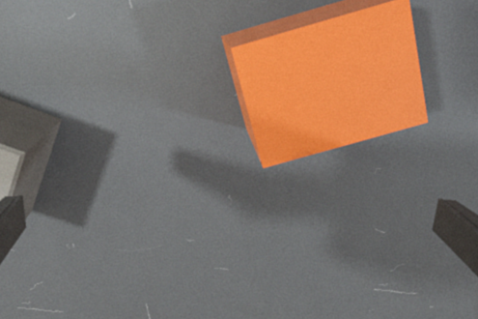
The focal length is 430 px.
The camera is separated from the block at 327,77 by 120 mm.
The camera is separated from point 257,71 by 119 mm.
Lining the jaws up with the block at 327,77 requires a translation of 28 mm right and 28 mm up.
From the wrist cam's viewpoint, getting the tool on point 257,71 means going up.
